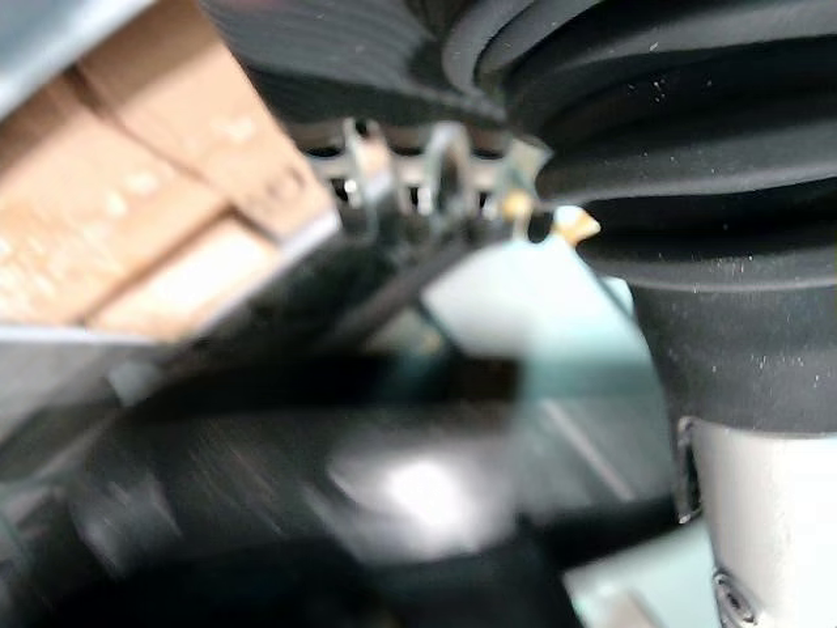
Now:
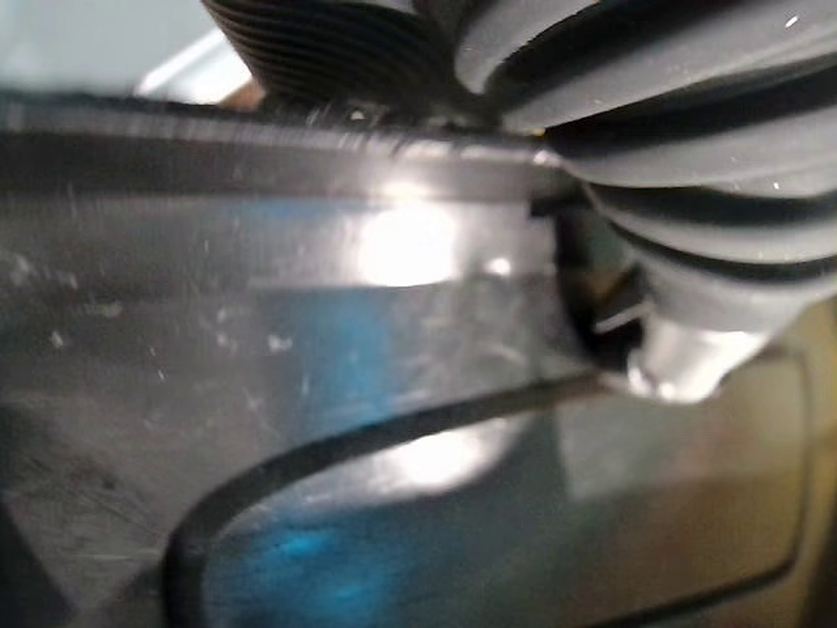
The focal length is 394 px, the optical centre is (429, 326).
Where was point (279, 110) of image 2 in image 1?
moved
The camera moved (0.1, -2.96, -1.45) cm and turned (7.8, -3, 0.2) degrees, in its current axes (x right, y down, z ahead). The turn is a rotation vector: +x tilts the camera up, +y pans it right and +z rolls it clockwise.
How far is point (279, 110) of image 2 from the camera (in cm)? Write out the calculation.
Same point in image 1: it moved, so can't triangulate
Estimated depth ≈ 9.0 cm
